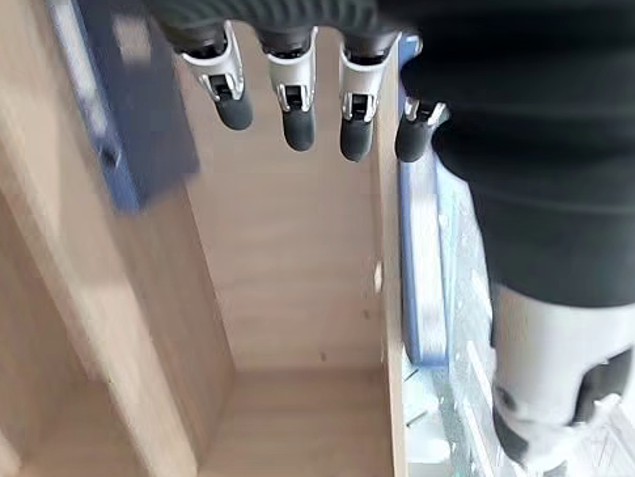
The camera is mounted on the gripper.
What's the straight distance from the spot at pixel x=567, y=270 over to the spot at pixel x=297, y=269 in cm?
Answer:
78.3
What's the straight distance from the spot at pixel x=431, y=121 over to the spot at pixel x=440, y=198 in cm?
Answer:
22.9
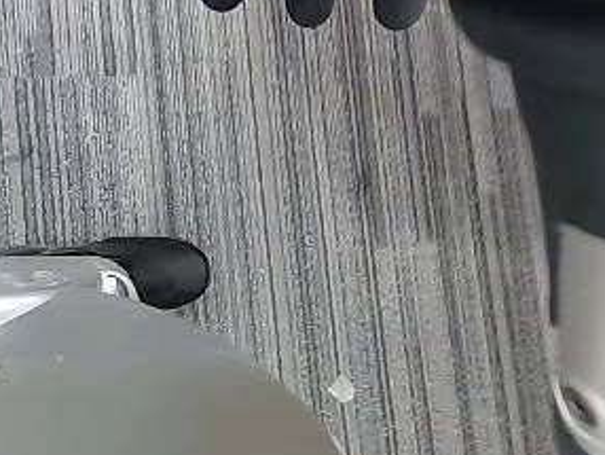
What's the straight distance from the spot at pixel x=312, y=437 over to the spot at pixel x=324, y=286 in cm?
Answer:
53.5
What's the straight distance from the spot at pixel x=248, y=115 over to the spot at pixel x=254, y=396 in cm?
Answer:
53.5
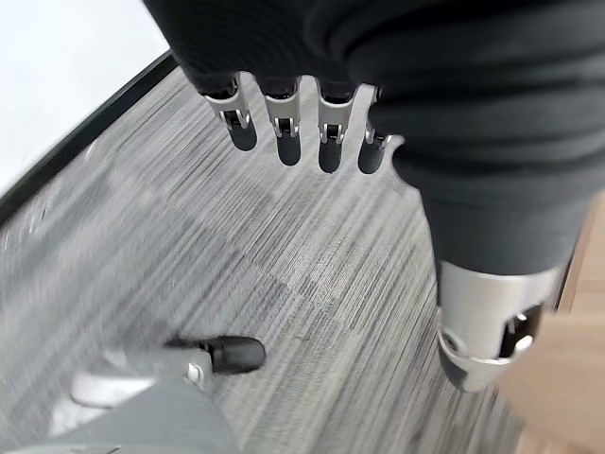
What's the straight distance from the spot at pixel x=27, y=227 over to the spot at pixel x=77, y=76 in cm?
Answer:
28.5
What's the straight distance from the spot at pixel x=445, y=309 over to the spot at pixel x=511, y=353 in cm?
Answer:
2.2
